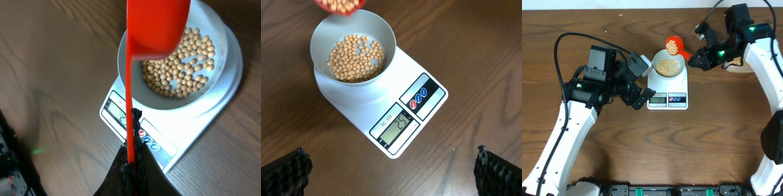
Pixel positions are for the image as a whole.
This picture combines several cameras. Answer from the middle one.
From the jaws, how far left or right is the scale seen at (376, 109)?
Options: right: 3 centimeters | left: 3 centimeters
left: 3 centimeters
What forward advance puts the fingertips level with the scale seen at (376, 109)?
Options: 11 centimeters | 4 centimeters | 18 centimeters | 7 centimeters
18 centimeters
